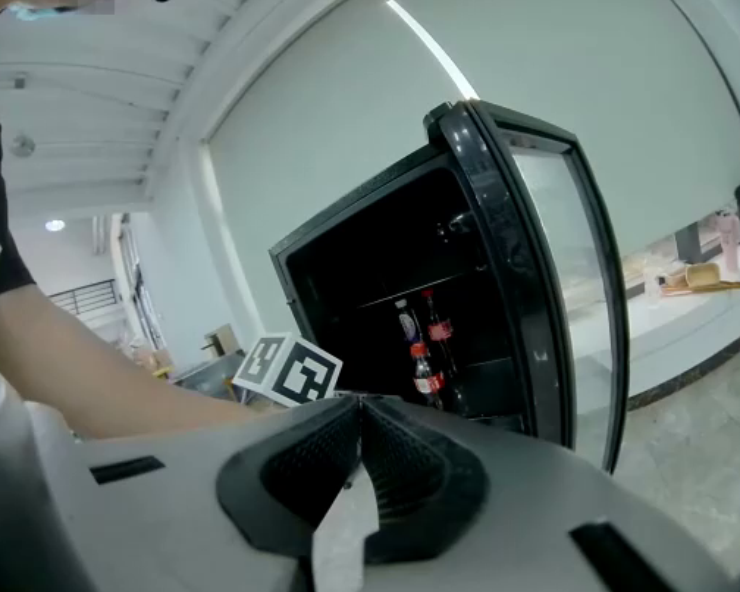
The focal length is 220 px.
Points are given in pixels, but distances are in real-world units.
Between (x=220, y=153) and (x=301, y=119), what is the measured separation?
35.43 inches

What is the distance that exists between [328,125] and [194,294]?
1.731m

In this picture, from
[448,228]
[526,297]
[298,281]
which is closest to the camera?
[526,297]

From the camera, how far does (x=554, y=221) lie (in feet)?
0.858

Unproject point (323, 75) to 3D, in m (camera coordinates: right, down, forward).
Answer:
(-0.260, -1.258, 0.916)

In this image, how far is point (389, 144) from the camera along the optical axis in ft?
3.002

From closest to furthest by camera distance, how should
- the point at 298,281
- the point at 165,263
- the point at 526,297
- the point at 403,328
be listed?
1. the point at 526,297
2. the point at 298,281
3. the point at 403,328
4. the point at 165,263

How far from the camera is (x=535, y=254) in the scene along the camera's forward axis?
167mm

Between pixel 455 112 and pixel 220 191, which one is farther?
pixel 220 191

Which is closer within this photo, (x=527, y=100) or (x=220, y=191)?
(x=527, y=100)

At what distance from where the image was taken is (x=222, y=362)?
126.1 centimetres

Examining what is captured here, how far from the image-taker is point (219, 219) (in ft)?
4.820

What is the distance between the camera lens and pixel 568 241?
29.0cm

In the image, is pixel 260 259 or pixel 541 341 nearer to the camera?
pixel 541 341

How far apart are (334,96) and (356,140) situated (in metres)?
0.328

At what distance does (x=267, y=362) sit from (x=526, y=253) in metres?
0.255

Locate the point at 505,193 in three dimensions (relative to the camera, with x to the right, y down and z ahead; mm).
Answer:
(119, -88, 165)

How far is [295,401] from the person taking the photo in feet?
0.609

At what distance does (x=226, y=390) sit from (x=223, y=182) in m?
1.534

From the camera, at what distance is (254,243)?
4.624 feet

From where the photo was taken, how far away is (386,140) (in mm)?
914

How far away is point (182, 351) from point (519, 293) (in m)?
3.176

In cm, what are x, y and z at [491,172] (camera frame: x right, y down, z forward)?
(10.9, -10.8, 16.7)
